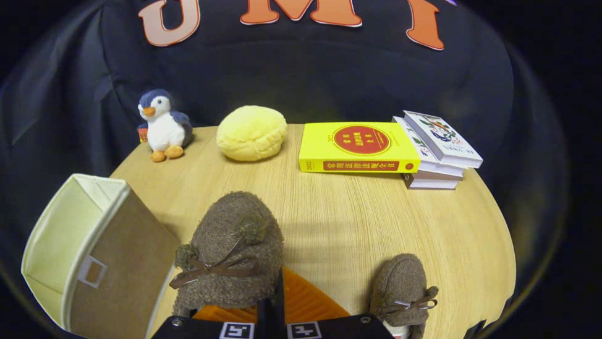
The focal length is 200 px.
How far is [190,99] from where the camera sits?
26.08 inches

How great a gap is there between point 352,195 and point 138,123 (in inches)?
39.12

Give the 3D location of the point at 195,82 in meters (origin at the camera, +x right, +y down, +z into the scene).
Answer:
(-0.369, -0.380, 0.610)

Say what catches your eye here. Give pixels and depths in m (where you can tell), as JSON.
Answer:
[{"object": "yellow cushion", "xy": [251, 133], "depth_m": 0.420}, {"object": "storage box", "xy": [87, 259]}, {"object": "toy penguin", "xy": [162, 124], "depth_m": 0.446}, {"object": "bench", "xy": [340, 216], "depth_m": 0.348}, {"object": "brown fuzzy shoe", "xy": [229, 253], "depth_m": 0.109}]

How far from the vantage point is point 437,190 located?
39.9 centimetres

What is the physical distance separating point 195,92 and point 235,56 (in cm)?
22.9

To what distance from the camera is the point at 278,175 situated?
43.2cm

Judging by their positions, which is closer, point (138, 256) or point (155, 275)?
point (138, 256)

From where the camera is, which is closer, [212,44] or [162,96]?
[162,96]

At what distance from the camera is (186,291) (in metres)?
0.08

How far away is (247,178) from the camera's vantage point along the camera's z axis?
427 millimetres

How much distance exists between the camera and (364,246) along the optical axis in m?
0.30

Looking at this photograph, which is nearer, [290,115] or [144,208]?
[144,208]

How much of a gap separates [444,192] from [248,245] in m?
0.47

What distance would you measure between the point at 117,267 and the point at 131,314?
0.09 m

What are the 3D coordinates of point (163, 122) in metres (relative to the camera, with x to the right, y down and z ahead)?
(-0.363, -0.158, 0.445)

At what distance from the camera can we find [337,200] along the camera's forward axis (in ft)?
1.24

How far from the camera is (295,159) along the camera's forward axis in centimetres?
47.8
